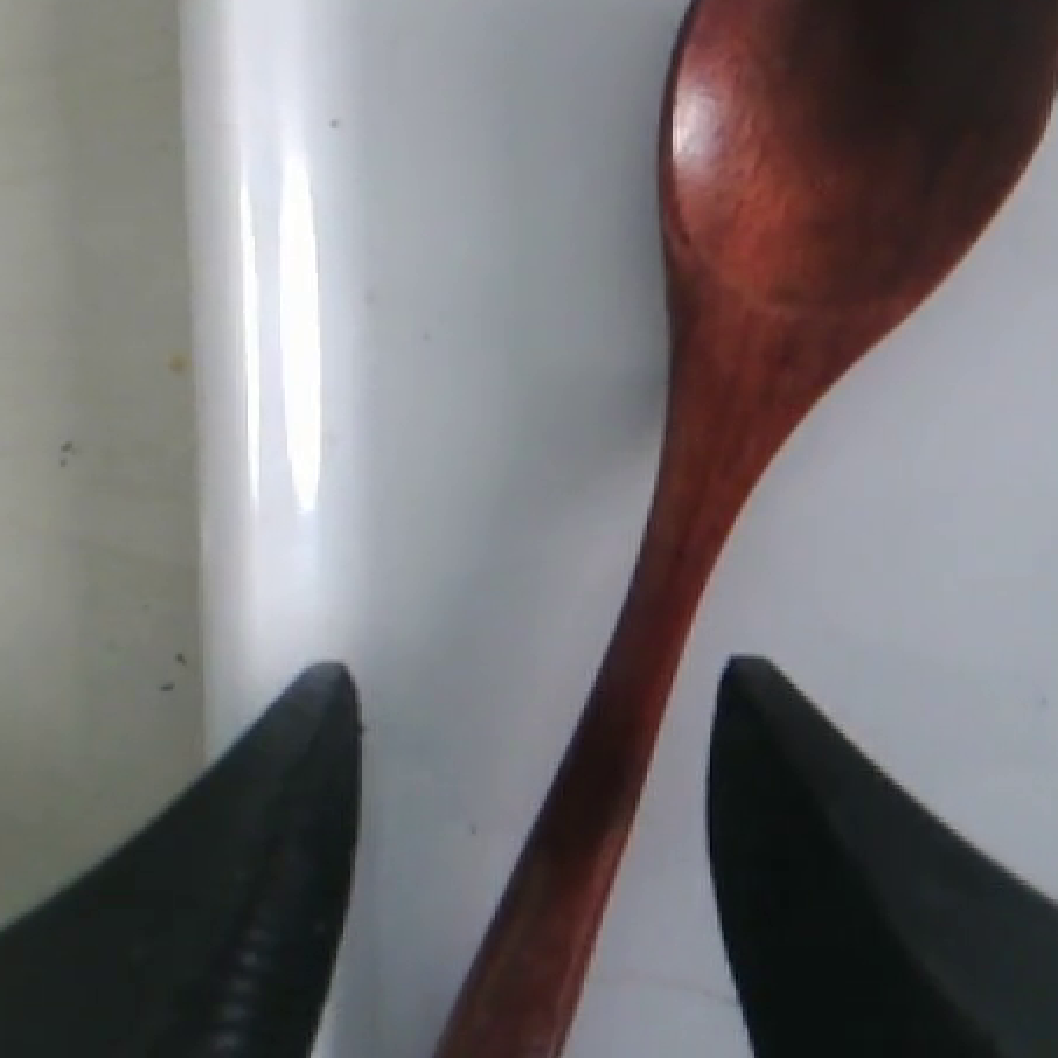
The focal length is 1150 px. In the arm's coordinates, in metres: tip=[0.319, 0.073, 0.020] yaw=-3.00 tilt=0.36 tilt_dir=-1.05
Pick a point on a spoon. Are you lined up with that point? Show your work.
Spoon: at (860, 87)
Where the gripper would land: (566, 690)
Error right in the image ≈ 0.033 m
Error up in the image ≈ 0.075 m
Image right, in the arm's axes = (cos(yaw), sin(yaw)) = (cos(-3.00), sin(-3.00)) = (-0.990, -0.141)
Image up, in the arm's axes = (-sin(yaw), cos(yaw)) = (0.141, -0.990)
Move = error right × image right + error up × image up = 0.033 × (-0.990, -0.141) + 0.075 × (0.141, -0.990) = (-0.022, -0.079) m
Target = tip + move = (0.319, 0.073) + (-0.022, -0.079) = (0.297, -0.006) m
Length of the move = √((-0.022)² + (-0.079)²) = 0.082 m
Lined up (within 0.02 m)? 0.082 ≥ 0.02, so no
